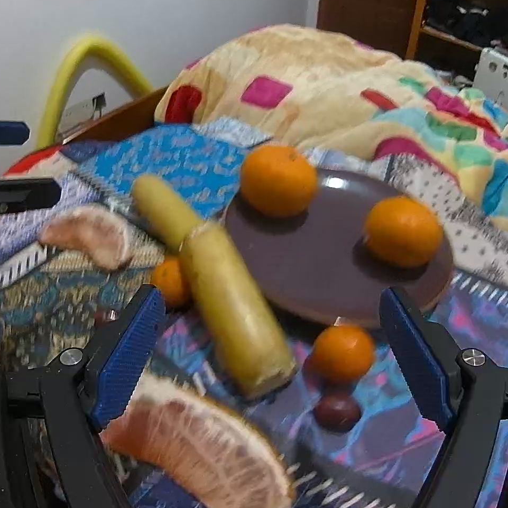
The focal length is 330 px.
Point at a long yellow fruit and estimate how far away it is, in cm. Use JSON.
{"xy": [248, 338], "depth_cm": 16.2}
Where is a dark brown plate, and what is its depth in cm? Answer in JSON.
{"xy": [310, 264], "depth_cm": 25.0}
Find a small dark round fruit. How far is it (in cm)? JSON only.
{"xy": [336, 412], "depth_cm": 14.9}
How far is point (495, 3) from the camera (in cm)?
140.8
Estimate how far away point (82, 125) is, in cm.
118.4
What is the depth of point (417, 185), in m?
0.409
